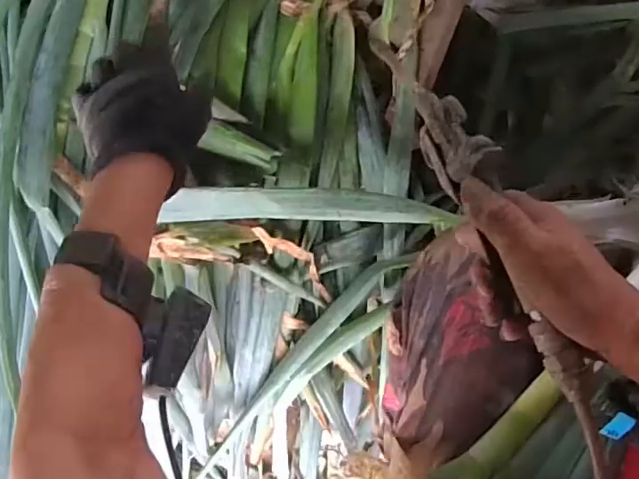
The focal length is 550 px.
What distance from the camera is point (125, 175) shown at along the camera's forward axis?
33.2 cm

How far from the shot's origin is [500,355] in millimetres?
378

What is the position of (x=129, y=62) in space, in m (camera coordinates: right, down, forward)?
(-0.147, -0.135, 0.386)

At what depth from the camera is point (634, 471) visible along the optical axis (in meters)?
0.328

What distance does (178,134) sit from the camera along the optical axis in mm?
372

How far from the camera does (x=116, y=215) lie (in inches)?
12.90

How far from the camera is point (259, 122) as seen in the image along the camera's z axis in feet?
1.669

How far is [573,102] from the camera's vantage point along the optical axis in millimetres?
680

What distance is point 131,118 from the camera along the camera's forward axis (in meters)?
0.363

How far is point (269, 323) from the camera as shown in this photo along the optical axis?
553mm

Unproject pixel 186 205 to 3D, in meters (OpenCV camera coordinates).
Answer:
(-0.121, -0.031, 0.485)

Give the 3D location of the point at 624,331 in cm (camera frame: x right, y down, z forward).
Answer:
(15.4, 4.5, 24.4)
